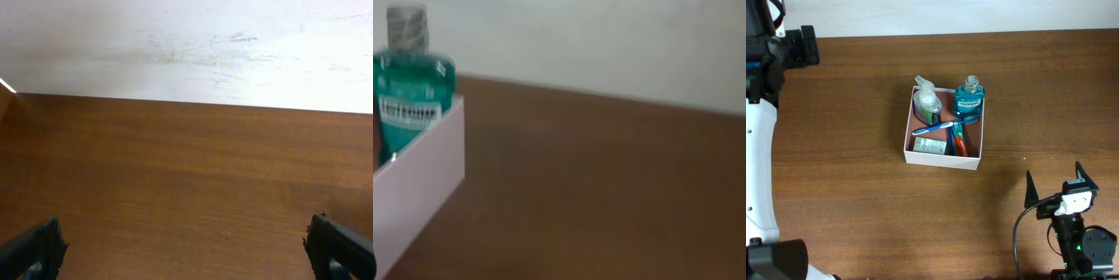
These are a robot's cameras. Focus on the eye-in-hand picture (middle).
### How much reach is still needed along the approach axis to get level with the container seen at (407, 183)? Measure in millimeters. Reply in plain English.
Looking down the gripper's axis, the fingertips are behind the container seen at (407, 183) by 166mm.

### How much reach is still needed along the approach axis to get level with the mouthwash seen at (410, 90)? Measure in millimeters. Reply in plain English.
Looking down the gripper's axis, the fingertips are behind the mouthwash seen at (410, 90) by 227mm.

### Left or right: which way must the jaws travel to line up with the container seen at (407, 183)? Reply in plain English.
The container seen at (407, 183) is positioned to the gripper's left.

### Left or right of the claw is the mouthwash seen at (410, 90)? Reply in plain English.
With the gripper as reference, the mouthwash seen at (410, 90) sits to the left.

